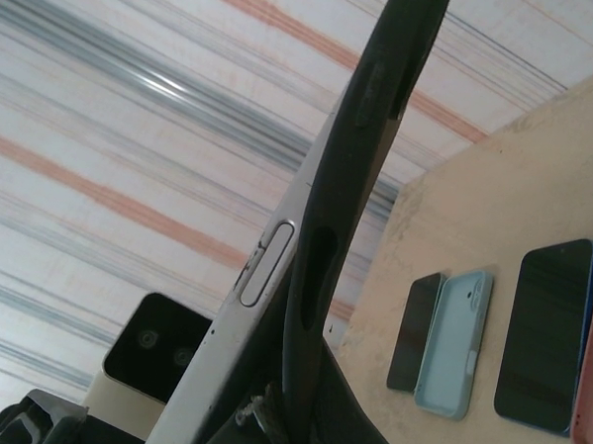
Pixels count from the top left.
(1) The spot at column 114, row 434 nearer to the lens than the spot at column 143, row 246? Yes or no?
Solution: Yes.
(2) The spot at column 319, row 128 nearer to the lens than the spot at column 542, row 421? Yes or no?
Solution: No.
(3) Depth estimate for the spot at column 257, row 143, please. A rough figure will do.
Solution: 80 centimeters.
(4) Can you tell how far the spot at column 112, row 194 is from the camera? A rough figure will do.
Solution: 73 centimeters.
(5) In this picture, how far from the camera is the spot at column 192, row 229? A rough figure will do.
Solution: 75 centimeters.
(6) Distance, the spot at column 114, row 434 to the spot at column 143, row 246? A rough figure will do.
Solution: 62 centimeters.
